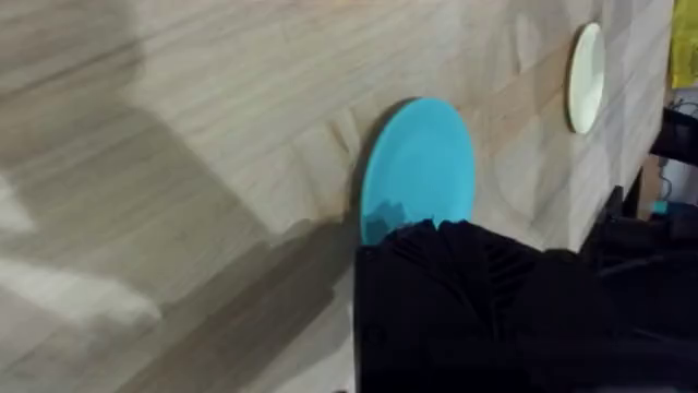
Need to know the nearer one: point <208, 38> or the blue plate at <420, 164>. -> Point <208, 38>.
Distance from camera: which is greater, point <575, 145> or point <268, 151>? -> Point <575, 145>.
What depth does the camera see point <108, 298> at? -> About 5.0 inches.
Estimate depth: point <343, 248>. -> About 7.9 inches.
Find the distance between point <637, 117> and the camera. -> About 27.6 inches.
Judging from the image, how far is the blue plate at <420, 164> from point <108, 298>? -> About 6.6 inches.
